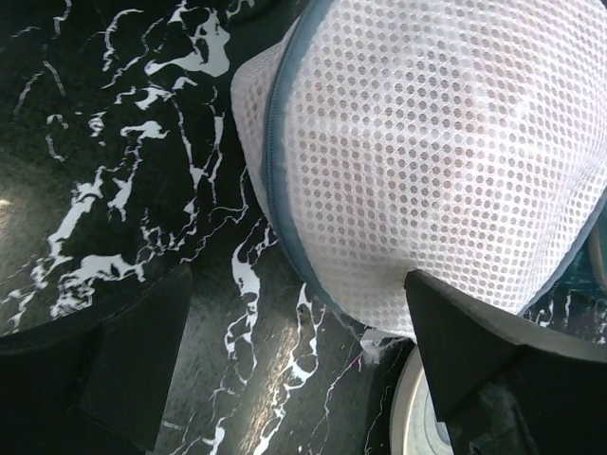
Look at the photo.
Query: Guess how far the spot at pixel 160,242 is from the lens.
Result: 20.7 cm.
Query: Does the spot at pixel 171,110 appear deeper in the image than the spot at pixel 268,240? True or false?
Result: False.
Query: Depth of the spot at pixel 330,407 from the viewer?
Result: 26.8 cm.
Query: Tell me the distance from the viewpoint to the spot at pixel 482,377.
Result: 9.3 cm.
